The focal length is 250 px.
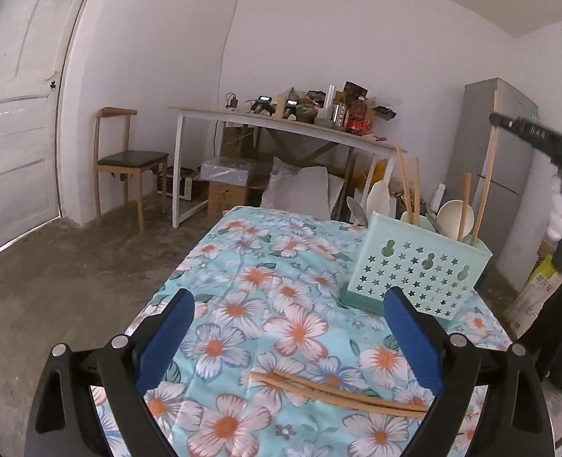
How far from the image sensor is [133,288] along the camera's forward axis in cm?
89.0

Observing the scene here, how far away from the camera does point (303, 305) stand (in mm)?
284

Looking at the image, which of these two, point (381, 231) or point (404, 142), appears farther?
point (404, 142)

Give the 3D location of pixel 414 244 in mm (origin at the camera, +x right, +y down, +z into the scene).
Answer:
(165, 20, 273)

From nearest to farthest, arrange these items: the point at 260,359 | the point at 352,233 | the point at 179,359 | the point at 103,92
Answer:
the point at 179,359 < the point at 260,359 < the point at 352,233 < the point at 103,92

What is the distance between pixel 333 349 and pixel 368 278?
0.113 meters

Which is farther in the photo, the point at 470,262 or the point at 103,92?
the point at 103,92

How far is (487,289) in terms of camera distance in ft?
4.376

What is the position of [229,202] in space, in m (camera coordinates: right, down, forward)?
(-0.303, -0.152, 1.434)

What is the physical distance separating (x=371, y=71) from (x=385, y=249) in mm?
2271

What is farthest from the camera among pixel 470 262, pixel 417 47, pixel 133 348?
pixel 417 47

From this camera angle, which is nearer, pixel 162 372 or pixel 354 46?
pixel 162 372

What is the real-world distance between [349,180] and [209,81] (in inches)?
66.58

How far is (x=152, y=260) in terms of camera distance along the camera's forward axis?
1.086 metres

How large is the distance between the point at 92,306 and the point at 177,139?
949mm

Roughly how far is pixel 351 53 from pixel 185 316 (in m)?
2.518

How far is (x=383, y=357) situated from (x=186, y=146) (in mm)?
2312

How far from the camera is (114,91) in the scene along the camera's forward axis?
3.672 ft

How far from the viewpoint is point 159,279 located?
0.985 m

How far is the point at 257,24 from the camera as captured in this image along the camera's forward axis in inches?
75.22

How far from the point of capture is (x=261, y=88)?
2.158 meters

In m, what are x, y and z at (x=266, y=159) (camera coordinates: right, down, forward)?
(-0.120, -0.582, 2.025)

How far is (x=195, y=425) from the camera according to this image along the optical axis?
0.141 m
